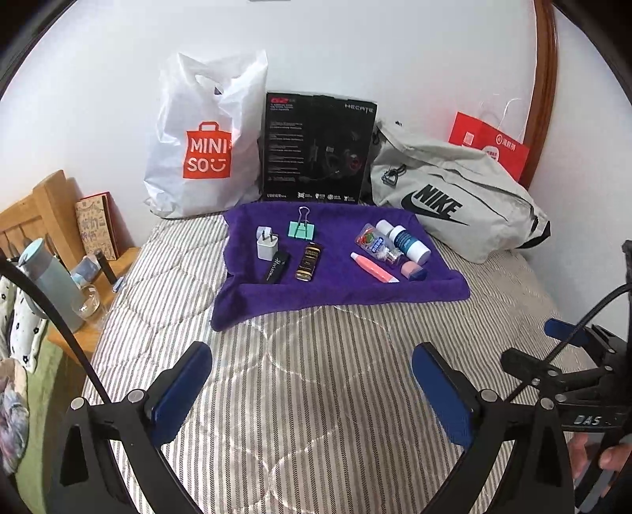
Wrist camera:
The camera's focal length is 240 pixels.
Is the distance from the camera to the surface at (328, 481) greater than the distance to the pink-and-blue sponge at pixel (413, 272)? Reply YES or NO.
NO
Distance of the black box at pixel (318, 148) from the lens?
42.5 cm
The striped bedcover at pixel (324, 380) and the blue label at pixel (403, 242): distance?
26.3 cm
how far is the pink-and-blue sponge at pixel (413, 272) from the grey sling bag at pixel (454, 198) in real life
18.8 cm
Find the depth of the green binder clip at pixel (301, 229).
40.4 cm
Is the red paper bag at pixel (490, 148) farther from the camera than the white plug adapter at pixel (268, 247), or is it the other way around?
the red paper bag
